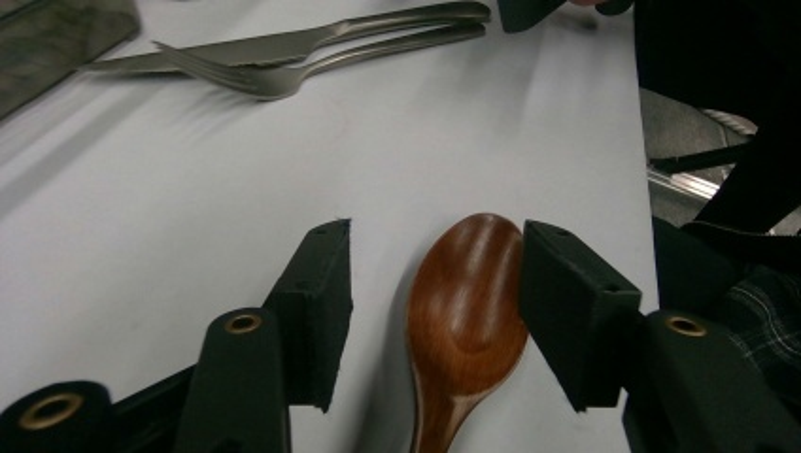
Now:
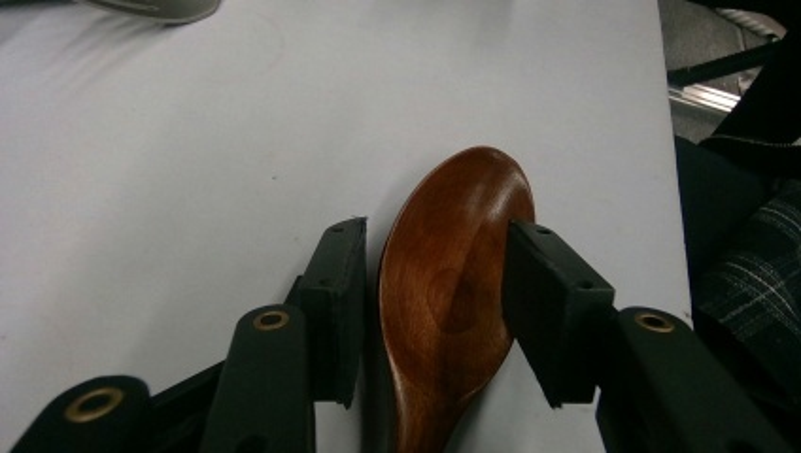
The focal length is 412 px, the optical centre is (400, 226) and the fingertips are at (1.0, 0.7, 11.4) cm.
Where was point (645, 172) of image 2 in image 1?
[627, 243]
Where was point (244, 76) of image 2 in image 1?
[316, 144]
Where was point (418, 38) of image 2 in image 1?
[451, 123]
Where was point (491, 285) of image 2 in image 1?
[503, 317]
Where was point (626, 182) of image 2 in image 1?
[612, 250]
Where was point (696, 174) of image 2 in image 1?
[676, 254]
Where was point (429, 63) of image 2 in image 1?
[458, 143]
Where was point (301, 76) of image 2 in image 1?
[359, 148]
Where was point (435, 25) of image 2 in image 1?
[465, 113]
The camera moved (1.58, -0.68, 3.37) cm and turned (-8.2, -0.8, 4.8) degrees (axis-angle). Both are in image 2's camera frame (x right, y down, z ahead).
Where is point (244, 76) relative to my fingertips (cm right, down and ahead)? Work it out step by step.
Match in image 1: (316, 144)
Lens distortion: small
With the camera's turn undone = (316, 144) rotated by (8.2, 0.8, -4.8) degrees = (310, 88)
Parallax in x = 310 - 244 = 66 px
Pixels from centre = 310 - 400 = -90 px
Depth = (focal length × move right - pixels from centre × move ahead) / parallax = (412 × 1.58 - (-90) × 3.37) / 66 = (650.96 - (-303.3)) / 66 = 954.26 / 66 = 14.5 cm
Right of the camera = (x - centre x) × depth / focal length = (244 - 400) × 14.5 / 412 = -5.5 cm
Down from the camera = (y - centre y) × depth / focal length = (76 - 226) × 14.5 / 412 = -5.3 cm
Offset = (right, down, depth) - fingertips = (-5.5, -5.3, 14.5) - (1.0, 0.7, 11.4) = (-6.5, -6.0, 3.1) cm
Between the fingers? no
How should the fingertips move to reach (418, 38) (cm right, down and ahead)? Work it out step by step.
Match in image 1: (451, 123)
Lens distortion: small
With the camera's turn undone = (451, 123) rotated by (8.2, 0.8, -4.8) degrees = (448, 53)
Parallax in x = 448 - 418 = 30 px
Pixels from centre = 448 - 400 = 48 px
Depth = (focal length × move right - pixels from centre × move ahead) / parallax = (412 × 1.58 - 48 × 3.37) / 30 = (650.96 - 161.76) / 30 = 489.2 / 30 = 16.3 cm
Right of the camera = (x - centre x) × depth / focal length = (418 - 400) × 16.3 / 412 = 0.7 cm
Down from the camera = (y - centre y) × depth / focal length = (38 - 226) × 16.3 / 412 = -7.4 cm
Offset = (right, down, depth) - fingertips = (0.7, -7.4, 16.3) - (1.0, 0.7, 11.4) = (-0.3, -8.1, 4.9) cm
Between the fingers? no
